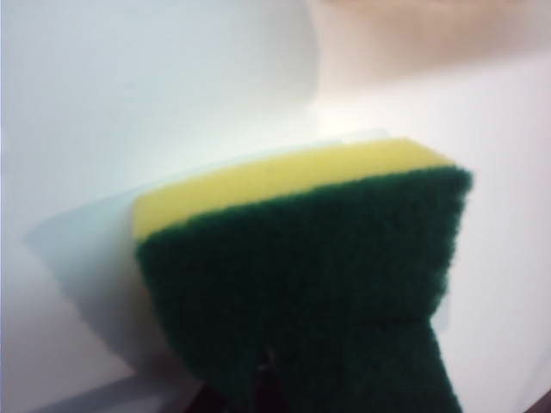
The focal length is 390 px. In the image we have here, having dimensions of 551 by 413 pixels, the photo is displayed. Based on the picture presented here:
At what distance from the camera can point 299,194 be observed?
7.5 centimetres

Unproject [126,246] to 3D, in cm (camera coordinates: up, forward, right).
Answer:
(-0.9, 8.6, -3.4)

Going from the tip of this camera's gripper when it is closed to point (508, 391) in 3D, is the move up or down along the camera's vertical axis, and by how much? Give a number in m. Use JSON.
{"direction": "down", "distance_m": 0.035}

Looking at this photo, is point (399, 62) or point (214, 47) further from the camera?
point (399, 62)

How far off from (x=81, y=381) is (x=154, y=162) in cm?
5.1

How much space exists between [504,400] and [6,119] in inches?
7.37

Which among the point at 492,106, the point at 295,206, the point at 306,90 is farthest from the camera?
the point at 492,106

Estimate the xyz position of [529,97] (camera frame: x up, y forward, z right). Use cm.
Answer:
(3.9, 13.8, 8.7)

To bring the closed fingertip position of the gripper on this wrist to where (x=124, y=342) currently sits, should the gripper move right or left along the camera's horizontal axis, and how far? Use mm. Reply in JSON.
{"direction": "left", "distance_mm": 27}

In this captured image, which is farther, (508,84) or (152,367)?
(508,84)

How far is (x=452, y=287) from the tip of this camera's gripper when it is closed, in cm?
7.8

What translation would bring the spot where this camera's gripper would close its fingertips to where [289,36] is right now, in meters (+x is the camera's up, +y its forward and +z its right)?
(0.080, 0.002, 0.011)

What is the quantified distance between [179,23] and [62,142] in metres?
0.035

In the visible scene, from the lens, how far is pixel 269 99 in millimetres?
97

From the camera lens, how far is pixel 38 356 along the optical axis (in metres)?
0.082

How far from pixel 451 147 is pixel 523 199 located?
1.67 inches

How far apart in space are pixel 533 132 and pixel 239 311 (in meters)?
0.128

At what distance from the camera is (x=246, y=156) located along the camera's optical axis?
0.096 meters

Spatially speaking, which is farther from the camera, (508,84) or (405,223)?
(508,84)

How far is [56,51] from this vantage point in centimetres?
7.6

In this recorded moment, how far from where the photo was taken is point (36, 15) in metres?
0.074

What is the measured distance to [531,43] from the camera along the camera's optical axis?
0.135 m

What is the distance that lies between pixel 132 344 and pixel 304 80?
7.6 centimetres

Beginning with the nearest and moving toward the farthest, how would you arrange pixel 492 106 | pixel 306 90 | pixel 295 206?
pixel 295 206
pixel 306 90
pixel 492 106

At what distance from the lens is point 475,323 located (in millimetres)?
142

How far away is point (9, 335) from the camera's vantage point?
79 millimetres

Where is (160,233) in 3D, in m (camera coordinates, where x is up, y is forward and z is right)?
(-0.005, 0.073, -0.023)
